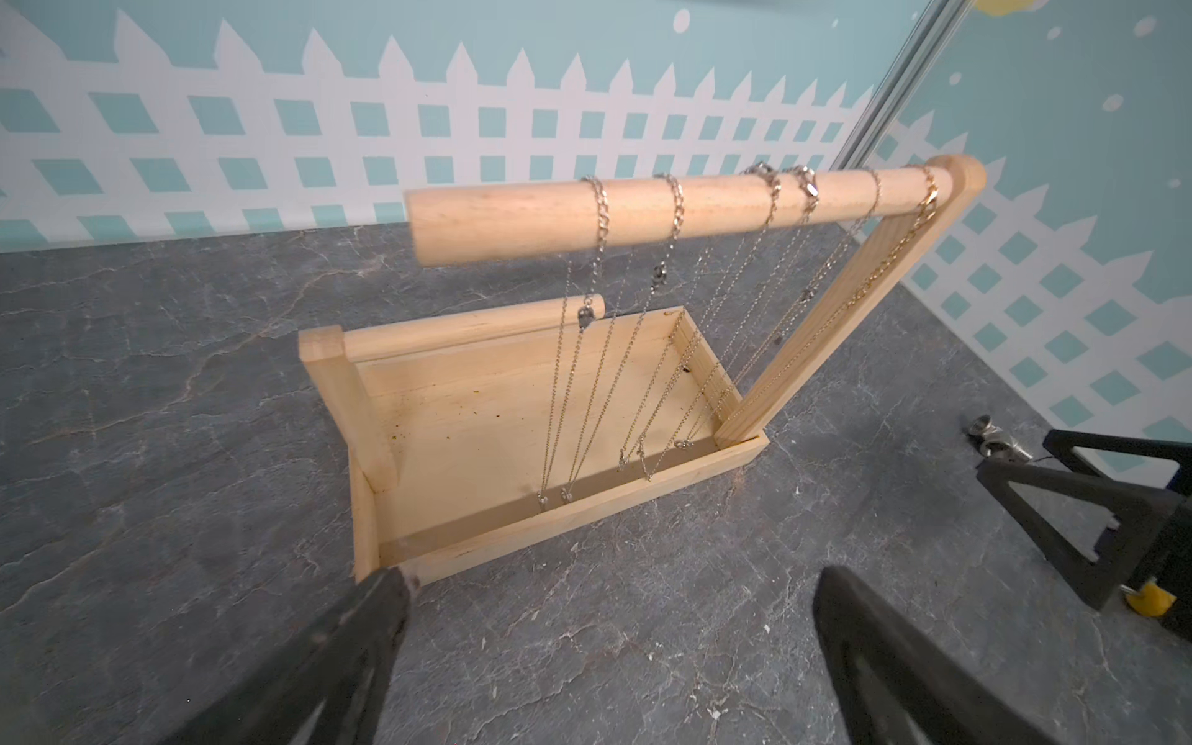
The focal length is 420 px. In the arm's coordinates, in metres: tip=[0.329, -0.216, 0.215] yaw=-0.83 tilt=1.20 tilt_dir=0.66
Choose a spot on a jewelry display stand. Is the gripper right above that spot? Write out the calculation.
Jewelry display stand: pixel (444, 394)
Where the gripper would land: (535, 692)
Gap right in the picture: about -0.095 m
Gap up in the picture: about 0.185 m
Picture right, in the arm's axes = (cos(yaw), sin(yaw)) = (cos(-0.83), sin(-0.83)) = (0.675, -0.738)
Picture up, in the arm's axes = (-sin(yaw), cos(yaw)) = (0.738, 0.675)
Move = gap right * picture right + gap up * picture up = -0.095 * (0.675, -0.738) + 0.185 * (0.738, 0.675) = (0.072, 0.195) m
New position = tip + move = (0.329, -0.216) + (0.072, 0.195) = (0.401, -0.021) m
Distance to move = sqrt(0.072^2 + 0.195^2) = 0.208 m
Lined up (within 0.02 m)? 0.208 >= 0.02, so no
